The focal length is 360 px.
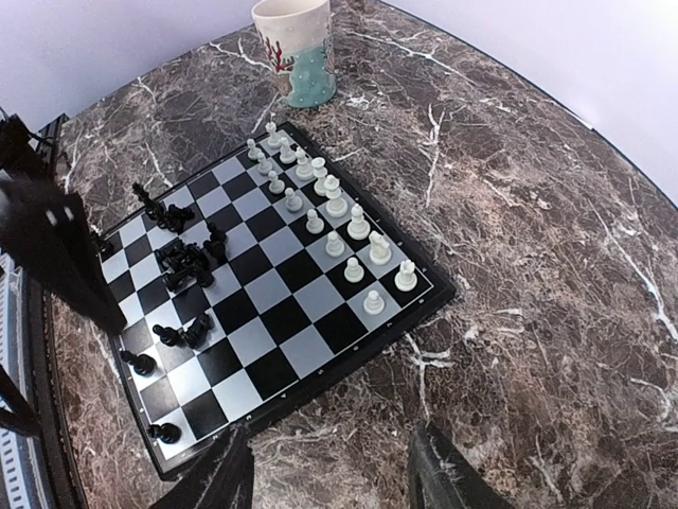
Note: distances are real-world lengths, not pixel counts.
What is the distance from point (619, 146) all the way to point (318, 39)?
0.421m

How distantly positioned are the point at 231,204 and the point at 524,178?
31.1cm

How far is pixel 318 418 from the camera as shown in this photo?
258mm

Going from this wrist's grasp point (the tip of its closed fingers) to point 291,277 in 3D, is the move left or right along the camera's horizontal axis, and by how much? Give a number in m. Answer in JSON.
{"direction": "left", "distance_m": 0.032}

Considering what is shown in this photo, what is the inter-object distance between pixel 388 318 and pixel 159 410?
20.1 cm

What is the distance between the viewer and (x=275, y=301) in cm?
29.5

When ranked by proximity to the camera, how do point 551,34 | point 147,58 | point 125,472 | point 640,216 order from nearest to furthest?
1. point 125,472
2. point 640,216
3. point 551,34
4. point 147,58

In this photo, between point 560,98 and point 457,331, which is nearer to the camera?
point 457,331

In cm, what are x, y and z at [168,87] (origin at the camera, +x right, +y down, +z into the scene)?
(-28.2, -29.5, 55.1)

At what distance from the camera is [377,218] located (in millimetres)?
324

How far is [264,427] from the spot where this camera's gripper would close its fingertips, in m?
0.183

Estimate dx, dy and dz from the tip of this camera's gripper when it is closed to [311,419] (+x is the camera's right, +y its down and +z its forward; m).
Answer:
(-0.014, 0.073, 0.165)

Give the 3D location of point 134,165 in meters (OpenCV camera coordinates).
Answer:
(-0.273, -0.125, 0.448)

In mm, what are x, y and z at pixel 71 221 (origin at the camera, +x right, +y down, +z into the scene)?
(-127, -17, 148)

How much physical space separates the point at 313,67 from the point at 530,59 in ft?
1.094

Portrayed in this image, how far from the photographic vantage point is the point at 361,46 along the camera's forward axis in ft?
1.729

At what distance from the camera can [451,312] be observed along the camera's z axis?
0.941ft

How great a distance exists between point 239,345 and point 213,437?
3.04 inches

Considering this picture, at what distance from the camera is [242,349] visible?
0.277 m

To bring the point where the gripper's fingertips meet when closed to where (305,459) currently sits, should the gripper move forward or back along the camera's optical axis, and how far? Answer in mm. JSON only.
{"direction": "forward", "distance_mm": 149}

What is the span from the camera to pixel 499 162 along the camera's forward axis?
362mm

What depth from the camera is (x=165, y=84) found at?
0.560 meters

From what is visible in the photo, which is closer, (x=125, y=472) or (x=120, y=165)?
(x=125, y=472)

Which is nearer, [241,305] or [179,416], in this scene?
[179,416]

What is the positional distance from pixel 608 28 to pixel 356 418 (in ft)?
1.683

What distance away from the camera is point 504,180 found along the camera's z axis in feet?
1.143

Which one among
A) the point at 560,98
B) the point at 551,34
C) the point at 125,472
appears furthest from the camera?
the point at 560,98
